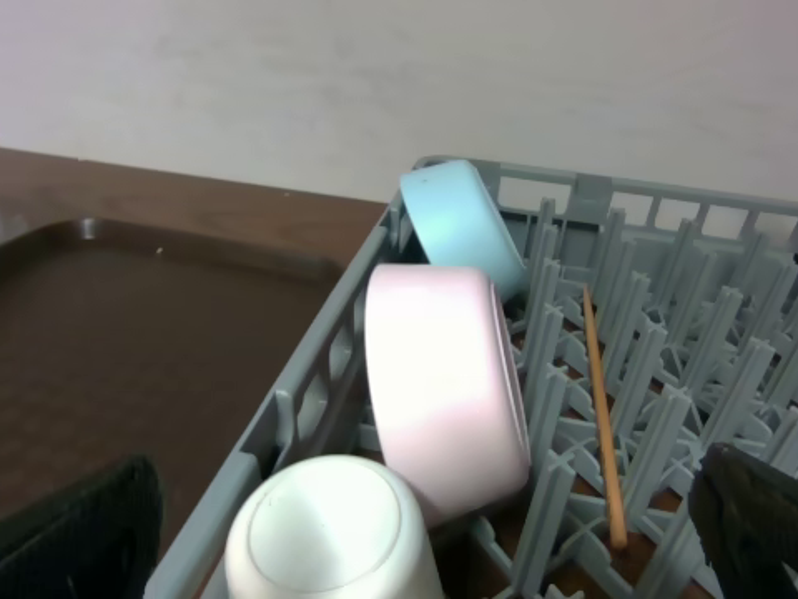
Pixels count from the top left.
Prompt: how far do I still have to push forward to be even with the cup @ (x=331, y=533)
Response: For the fingertips to be even with the cup @ (x=331, y=533), the arm must advance 1.5 inches.

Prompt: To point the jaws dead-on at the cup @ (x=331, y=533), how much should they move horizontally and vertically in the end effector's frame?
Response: Aligning the claw with the cup @ (x=331, y=533) in the gripper frame takes 1.0 inches left and 2.0 inches down.

